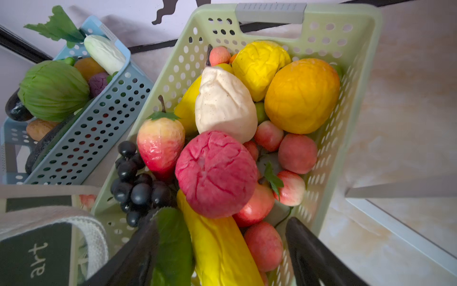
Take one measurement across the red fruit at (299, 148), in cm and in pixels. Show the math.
Real size ≈ 3.9 cm
Endpoints: (291, 171), (304, 135)
Size in the image = √((304 − 291)² + (171 − 135)²) = 38 px
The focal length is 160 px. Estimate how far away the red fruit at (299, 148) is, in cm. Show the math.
Distance = focal length × real size ÷ size in the image = 160 × 3.9 ÷ 38 = 16.4 cm
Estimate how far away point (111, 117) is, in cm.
28.2
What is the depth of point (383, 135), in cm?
17.9
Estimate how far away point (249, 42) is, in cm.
22.5
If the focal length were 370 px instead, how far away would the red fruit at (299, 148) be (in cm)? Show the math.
Distance = focal length × real size ÷ size in the image = 370 × 3.9 ÷ 38 = 38.0 cm
